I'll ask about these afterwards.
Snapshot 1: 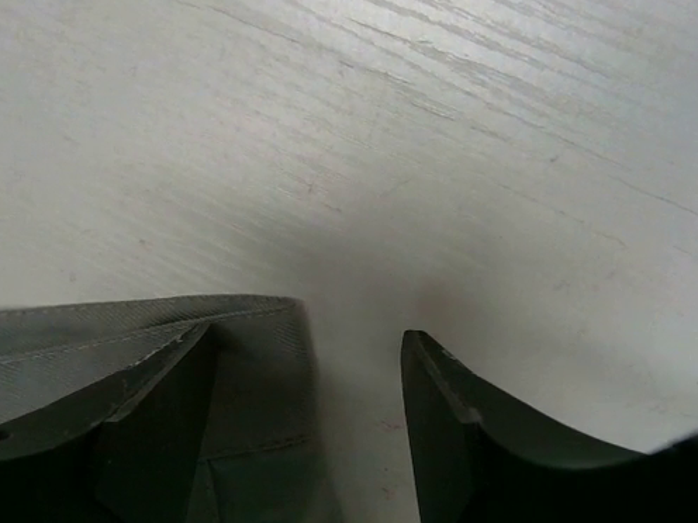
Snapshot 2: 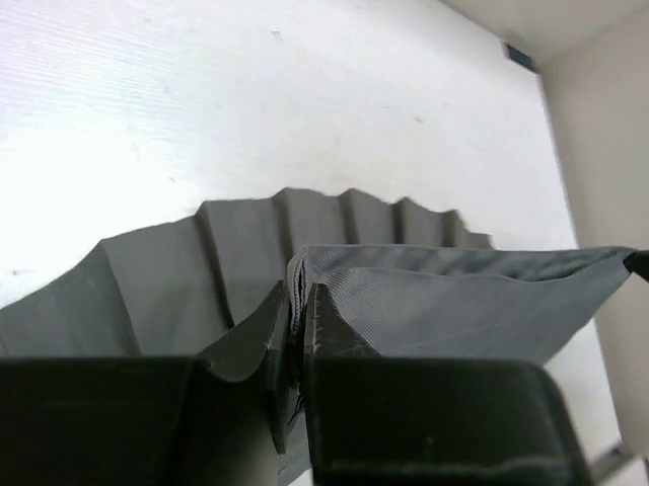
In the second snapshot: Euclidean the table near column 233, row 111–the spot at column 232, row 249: 129 millimetres
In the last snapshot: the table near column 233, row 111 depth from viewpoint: 340 millimetres
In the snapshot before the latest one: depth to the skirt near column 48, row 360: 159 millimetres
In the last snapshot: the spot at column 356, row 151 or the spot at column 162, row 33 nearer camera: the spot at column 162, row 33
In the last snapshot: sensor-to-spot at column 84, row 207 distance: 260 millimetres
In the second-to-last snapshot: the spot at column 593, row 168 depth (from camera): 138 millimetres
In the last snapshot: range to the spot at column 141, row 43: 304 millimetres
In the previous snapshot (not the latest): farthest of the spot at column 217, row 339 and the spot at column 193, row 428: the spot at column 217, row 339
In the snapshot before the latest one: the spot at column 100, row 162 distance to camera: 149 millimetres
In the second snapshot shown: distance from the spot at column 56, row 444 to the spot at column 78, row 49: 327 millimetres
